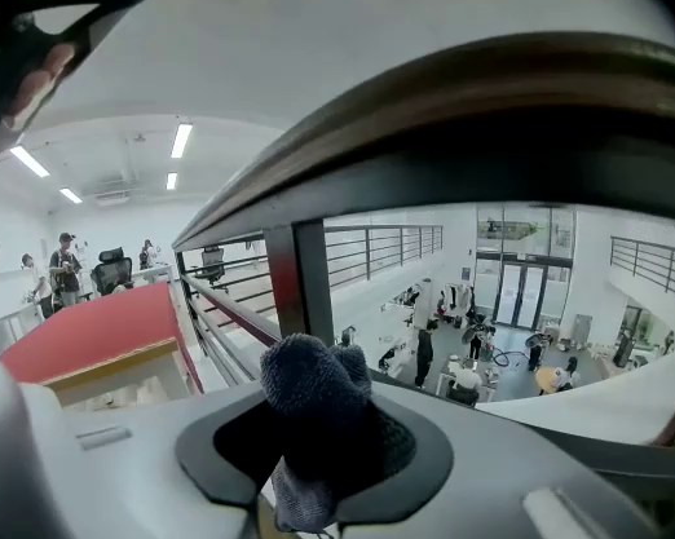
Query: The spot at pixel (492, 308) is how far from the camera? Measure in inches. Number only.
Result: 228.7
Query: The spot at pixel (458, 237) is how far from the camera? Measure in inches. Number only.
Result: 240.0
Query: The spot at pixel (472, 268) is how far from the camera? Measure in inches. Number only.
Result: 235.1
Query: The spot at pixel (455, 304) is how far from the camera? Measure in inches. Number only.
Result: 244.2
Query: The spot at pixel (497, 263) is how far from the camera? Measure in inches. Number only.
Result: 219.5
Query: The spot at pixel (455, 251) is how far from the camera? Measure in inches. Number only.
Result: 244.5
